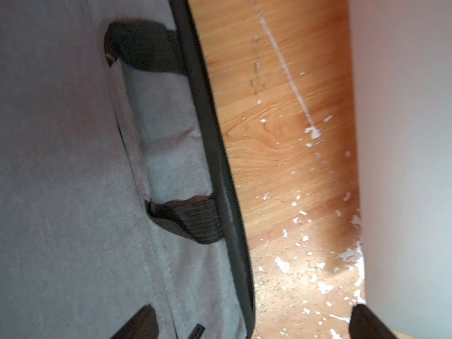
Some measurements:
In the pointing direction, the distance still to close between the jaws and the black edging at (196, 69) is 16.2 centimetres.
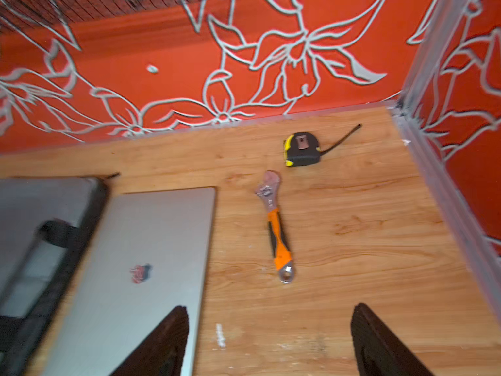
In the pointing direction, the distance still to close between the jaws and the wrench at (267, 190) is 32.8 centimetres.
